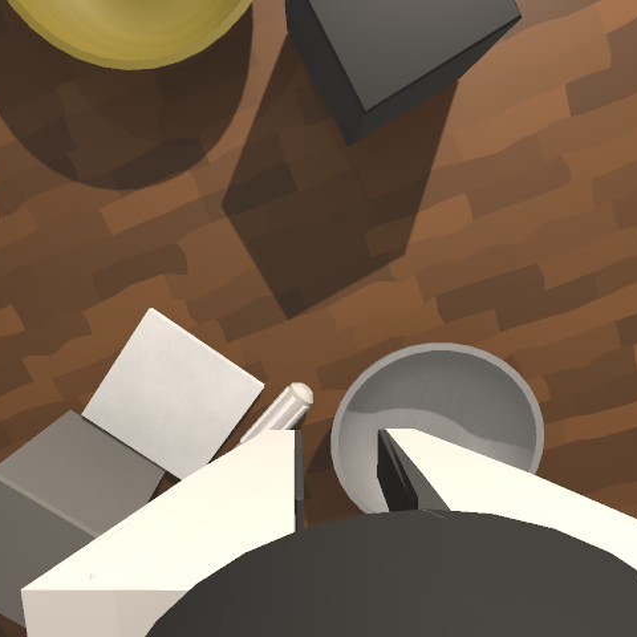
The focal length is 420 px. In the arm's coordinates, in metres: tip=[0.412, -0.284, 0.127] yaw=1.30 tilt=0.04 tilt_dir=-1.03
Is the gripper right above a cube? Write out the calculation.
Cube: at (390, 52)
Going straight down, the gripper lands at: (322, 345)
Offset right in the image ≈ 0.018 m
Offset up in the image ≈ 0.102 m
Image right, in the arm's axes = (cos(yaw), sin(yaw)) = (cos(1.30), sin(1.30)) = (0.267, 0.964)
Image up, in the arm's axes = (-sin(yaw), cos(yaw)) = (-0.964, 0.267)
Move = offset right * image right + offset up * image up = 0.018 * (0.267, 0.964) + 0.102 * (-0.964, 0.267) = (-0.094, 0.045) m
Target = tip + move = (0.412, -0.284) + (-0.094, 0.045) = (0.318, -0.239) m
Distance to move = sqrt((-0.094)^2 + 0.045^2) = 0.104 m
Lined up (within 0.02 m)? 0.104 >= 0.02, so no
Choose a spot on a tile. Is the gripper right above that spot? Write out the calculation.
Tile: at (171, 396)
Going straight down, the gripper lands at: (322, 345)
Offset right in the image ≈ -0.071 m
Offset up in the image ≈ -0.023 m
Image right, in the arm's axes = (cos(yaw), sin(yaw)) = (cos(1.30), sin(1.30)) = (0.267, 0.964)
Image up, in the arm's axes = (-sin(yaw), cos(yaw)) = (-0.964, 0.267)
Move = offset right * image right + offset up * image up = -0.071 * (0.267, 0.964) + (-0.023) * (-0.964, 0.267) = (0.003, -0.075) m
Target = tip + move = (0.412, -0.284) + (0.003, -0.075) = (0.415, -0.359) m
Distance to move = sqrt(0.003^2 + (-0.075)^2) = 0.075 m
Lined up (within 0.02 m)? 0.075 >= 0.02, so no
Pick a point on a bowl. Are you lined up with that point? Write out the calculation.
Bowl: at (435, 405)
Going straight down, the gripper lands at: (322, 345)
Offset right in the image ≈ 0.051 m
Offset up in the image ≈ -0.027 m
Image right, in the arm's axes = (cos(yaw), sin(yaw)) = (cos(1.30), sin(1.30)) = (0.267, 0.964)
Image up, in the arm's axes = (-sin(yaw), cos(yaw)) = (-0.964, 0.267)
Move = offset right * image right + offset up * image up = 0.051 * (0.267, 0.964) + (-0.027) * (-0.964, 0.267) = (0.040, 0.042) m
Target = tip + move = (0.412, -0.284) + (0.040, 0.042) = (0.452, -0.242) m
Distance to move = sqrt(0.040^2 + 0.042^2) = 0.058 m
Lined up (within 0.02 m)? 0.058 >= 0.02, so no
